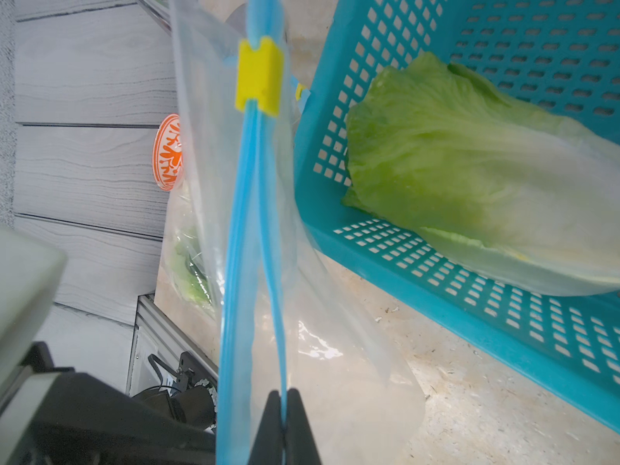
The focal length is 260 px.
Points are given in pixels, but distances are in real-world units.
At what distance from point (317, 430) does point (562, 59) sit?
1.242 ft

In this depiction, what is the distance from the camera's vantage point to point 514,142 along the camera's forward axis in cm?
14.7

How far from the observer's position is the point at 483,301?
15.8cm

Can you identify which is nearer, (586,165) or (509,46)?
(586,165)

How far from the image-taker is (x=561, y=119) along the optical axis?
0.161m

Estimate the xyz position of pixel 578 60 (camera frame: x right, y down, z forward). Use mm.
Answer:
(185, -111, 204)

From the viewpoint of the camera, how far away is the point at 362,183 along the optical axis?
172 mm

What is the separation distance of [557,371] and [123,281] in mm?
664

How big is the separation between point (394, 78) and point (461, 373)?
22.7 cm

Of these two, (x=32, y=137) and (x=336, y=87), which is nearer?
(x=336, y=87)

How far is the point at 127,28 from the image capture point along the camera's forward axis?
0.425 m

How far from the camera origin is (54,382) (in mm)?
75

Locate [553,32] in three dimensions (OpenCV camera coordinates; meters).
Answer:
(0.174, -0.134, 0.211)

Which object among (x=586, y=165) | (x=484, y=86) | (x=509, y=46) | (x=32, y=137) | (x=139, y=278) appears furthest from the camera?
(x=139, y=278)

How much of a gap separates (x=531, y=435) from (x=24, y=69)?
2.346 ft

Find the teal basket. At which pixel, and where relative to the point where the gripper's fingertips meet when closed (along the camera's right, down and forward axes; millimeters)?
(524, 334), offset (116, -6, 48)

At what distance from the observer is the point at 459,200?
0.156m

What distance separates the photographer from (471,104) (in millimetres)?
162

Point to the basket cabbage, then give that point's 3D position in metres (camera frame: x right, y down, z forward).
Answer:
[483,173], at (0.093, -0.029, 0.151)
